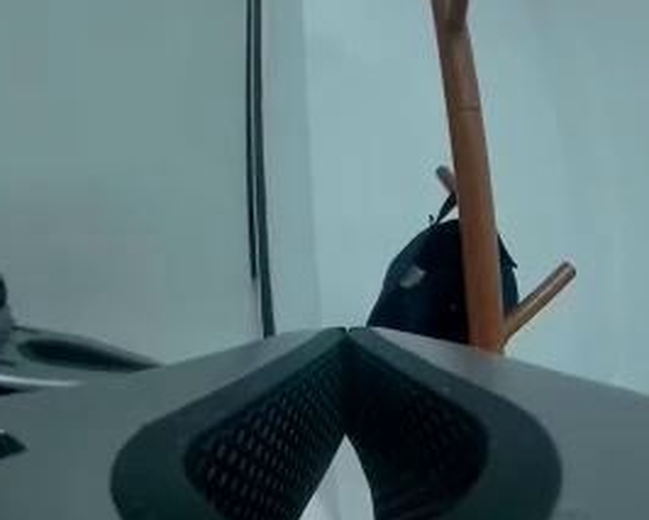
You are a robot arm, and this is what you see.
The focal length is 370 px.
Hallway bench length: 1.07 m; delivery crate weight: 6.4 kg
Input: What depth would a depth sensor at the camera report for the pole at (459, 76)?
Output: 27.2 cm
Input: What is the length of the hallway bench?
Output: The hallway bench is 1.07 m long.
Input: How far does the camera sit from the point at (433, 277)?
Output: 30.3 cm
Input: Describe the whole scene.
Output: Two gripper fingers with dark, perforated-looking pads meet at the bottom of the view. Behind them, a black bag hangs on a wooden stand with peg-like branches, in front of a pale bluish wall. Thin dark vertical lines run down the wall to the left, and part of a dark grey object shows at the left edge.
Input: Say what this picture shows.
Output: A gripper's two dark, textured fingers point toward a pale wall, with a wooden rack and a black bag beyond them.
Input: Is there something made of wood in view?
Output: Yes, there is.
